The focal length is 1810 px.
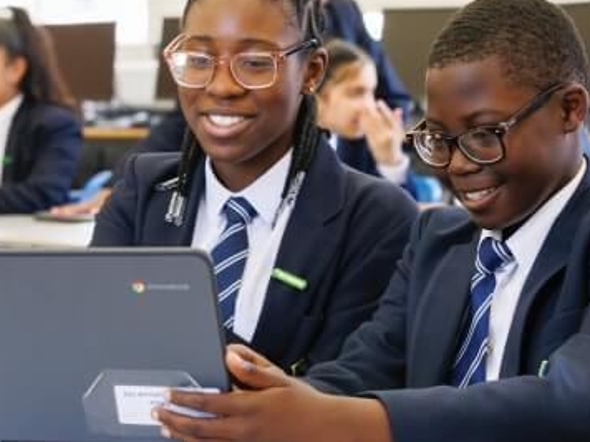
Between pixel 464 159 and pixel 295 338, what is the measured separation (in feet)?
1.47

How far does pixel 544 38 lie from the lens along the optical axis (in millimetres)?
1984

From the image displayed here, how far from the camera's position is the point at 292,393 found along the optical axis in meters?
1.63

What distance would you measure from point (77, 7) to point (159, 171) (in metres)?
6.21

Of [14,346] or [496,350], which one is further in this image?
[496,350]

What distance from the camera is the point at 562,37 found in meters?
2.00

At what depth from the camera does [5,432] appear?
66.9 inches

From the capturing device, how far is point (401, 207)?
238 cm

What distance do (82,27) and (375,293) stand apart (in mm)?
5379

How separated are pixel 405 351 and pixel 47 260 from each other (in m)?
0.64

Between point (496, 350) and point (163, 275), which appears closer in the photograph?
point (163, 275)

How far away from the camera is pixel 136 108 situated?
7907 mm

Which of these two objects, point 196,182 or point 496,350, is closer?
point 496,350

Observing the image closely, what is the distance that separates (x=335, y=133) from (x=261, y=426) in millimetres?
3158

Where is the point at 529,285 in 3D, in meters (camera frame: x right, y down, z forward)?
(0.25, 0.07, 1.96)

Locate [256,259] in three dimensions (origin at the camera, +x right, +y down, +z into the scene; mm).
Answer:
(-50, 49, 2337)

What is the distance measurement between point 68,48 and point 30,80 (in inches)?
81.7

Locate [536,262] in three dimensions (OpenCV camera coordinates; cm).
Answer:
(26, 4, 197)

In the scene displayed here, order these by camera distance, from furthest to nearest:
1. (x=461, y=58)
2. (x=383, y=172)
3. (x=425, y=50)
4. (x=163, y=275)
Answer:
1. (x=425, y=50)
2. (x=383, y=172)
3. (x=461, y=58)
4. (x=163, y=275)

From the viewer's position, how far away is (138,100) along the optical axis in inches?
312

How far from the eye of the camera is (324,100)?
4889 mm

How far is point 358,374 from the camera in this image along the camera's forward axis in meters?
2.11

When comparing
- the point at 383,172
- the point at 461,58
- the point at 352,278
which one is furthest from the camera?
the point at 383,172
